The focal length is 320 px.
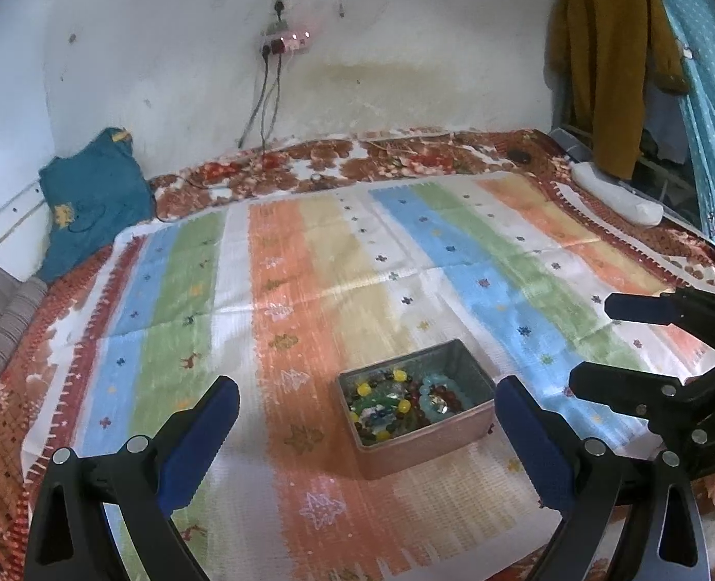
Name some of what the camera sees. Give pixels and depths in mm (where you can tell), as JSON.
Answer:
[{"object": "small open metal tin", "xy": [475, 419], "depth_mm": 251}, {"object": "teal garment", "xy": [93, 200]}, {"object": "striped cloth", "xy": [310, 272], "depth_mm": 517}]

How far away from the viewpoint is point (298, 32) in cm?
73.2

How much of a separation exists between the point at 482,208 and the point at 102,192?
1.04m

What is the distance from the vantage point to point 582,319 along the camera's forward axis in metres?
0.41

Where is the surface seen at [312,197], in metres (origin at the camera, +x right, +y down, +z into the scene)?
(-0.113, -0.232, 0.768)

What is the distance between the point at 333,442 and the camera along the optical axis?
29.0cm

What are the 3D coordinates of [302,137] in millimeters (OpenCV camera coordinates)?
(-189, -522, 985)

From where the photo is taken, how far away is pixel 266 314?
44.2cm

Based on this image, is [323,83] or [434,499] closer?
[434,499]

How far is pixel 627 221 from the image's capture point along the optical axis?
67.0 cm

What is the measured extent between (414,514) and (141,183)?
3.372 feet

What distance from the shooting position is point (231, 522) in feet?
0.70

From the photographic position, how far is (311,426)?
305 mm

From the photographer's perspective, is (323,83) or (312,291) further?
(323,83)

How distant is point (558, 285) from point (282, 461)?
500 mm

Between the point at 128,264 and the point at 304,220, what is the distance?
0.41 metres

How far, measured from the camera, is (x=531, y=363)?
0.35 meters

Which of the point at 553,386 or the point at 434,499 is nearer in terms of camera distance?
the point at 434,499
